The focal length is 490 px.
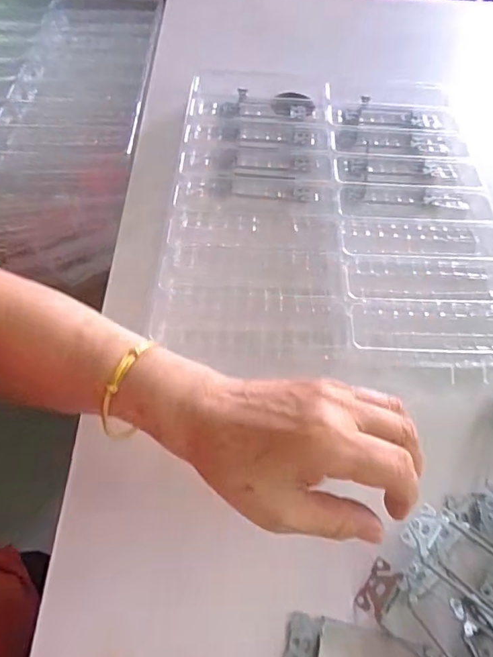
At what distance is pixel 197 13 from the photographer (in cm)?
83.9

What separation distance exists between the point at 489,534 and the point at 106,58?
0.788m

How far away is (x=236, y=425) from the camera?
0.895 feet

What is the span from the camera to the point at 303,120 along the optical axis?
23.82 inches

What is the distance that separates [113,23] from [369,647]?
88.4cm

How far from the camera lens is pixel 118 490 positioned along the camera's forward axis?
0.381 m

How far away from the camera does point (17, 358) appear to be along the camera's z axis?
35.1 cm

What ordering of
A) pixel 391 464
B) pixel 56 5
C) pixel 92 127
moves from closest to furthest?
1. pixel 391 464
2. pixel 92 127
3. pixel 56 5

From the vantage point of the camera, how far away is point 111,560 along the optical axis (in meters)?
0.358

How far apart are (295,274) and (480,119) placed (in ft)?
2.195

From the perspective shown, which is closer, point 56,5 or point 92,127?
point 92,127

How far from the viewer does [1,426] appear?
620mm

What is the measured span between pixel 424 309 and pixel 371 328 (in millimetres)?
56

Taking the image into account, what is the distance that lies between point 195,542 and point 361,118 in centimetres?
53.5

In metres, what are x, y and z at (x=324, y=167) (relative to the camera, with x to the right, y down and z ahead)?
(0.092, -0.186, 0.552)

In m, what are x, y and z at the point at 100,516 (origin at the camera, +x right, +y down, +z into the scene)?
(-0.101, 0.134, 0.371)

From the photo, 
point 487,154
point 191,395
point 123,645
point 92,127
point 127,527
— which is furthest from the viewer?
point 487,154

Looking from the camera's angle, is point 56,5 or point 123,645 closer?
point 123,645

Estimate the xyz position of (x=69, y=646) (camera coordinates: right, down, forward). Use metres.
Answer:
(-0.107, 0.197, 0.327)

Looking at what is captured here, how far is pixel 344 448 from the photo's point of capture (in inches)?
9.96

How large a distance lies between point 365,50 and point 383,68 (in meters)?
0.046

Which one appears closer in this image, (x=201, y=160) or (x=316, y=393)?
(x=316, y=393)

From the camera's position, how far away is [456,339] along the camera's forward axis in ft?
1.416
